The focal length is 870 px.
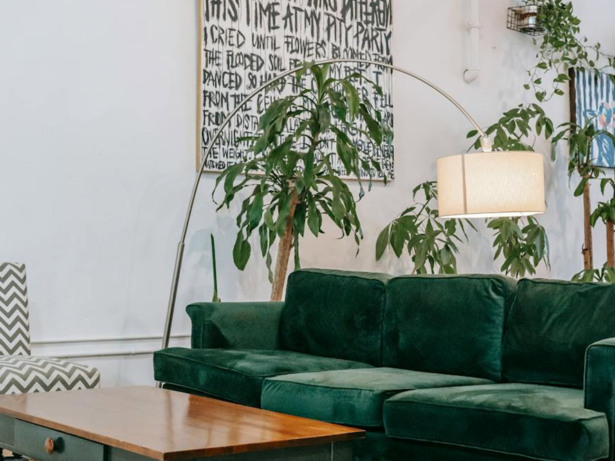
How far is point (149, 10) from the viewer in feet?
14.6

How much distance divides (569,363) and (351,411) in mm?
785

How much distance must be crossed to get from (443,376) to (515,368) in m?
0.26

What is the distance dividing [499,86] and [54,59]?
3.00m

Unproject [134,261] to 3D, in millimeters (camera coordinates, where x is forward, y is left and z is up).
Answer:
(4365, 872, -157)

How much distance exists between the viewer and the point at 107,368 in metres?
4.26

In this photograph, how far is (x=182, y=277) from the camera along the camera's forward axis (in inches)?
178

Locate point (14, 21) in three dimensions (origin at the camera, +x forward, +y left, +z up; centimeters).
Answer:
(406, 137, 98)

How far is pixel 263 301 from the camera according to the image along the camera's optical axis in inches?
176

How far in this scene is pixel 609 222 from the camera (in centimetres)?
590

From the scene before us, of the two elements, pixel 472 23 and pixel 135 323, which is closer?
pixel 135 323

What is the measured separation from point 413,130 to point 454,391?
283 centimetres

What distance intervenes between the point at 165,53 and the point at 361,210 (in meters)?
1.46

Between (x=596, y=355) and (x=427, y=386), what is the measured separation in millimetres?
684

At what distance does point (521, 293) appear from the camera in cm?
325

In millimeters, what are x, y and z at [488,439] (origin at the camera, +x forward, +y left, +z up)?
(2511, -523, -607)

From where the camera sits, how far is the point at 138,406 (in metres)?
2.67

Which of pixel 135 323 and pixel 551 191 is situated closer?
pixel 135 323

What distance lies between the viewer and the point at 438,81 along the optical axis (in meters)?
5.49

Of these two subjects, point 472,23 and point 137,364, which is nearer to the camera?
point 137,364

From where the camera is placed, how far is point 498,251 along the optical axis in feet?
17.4

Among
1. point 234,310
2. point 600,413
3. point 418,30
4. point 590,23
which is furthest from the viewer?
point 590,23

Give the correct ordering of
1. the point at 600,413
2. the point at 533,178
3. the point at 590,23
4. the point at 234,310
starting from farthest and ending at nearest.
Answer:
the point at 590,23, the point at 234,310, the point at 533,178, the point at 600,413
